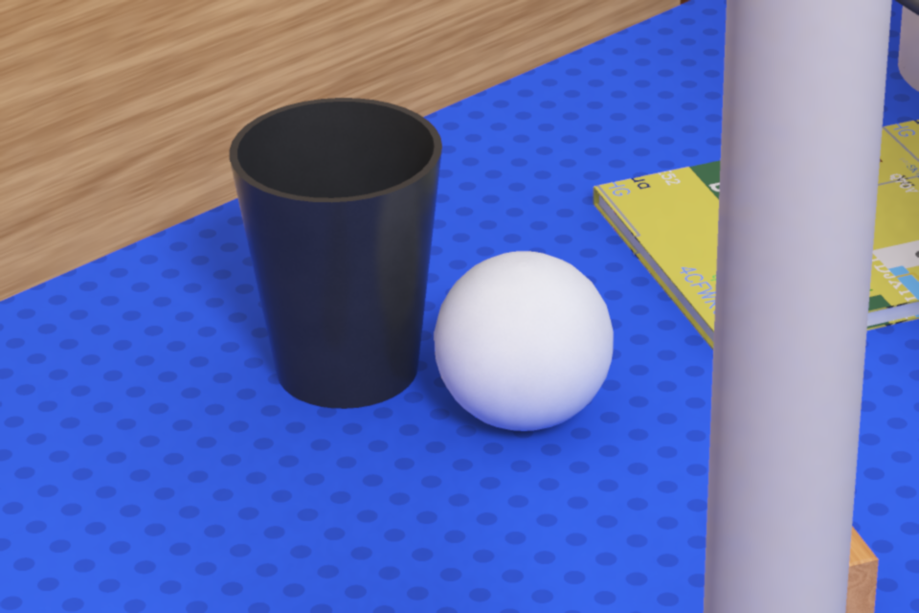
Question: I'm trying to figure out if point column 868, row 280 or point column 692, row 550 is closer to the camera. Which?
Answer: point column 868, row 280

Question: How far is the cup at pixel column 340, row 248 from me, looking through this camera (centimeters)? No need to be exact. Don't use digits.
Answer: ninety-five centimetres

Question: What's the length of the vector from the cup at pixel column 340, row 248 to point column 772, row 553 (centimeters)? No need to be exact. Don't use digits.
Answer: forty-six centimetres

Question: How far are point column 692, row 550 and the ball at pixel column 524, row 341 from each other (centimeters)? No need to be exact. Don't use digits.
Answer: ten centimetres

Question: Checking: how far is the ball at pixel column 524, row 341 from my camera right now (centimeters)? No need to be exact. Don't use digits.
Answer: ninety-four centimetres

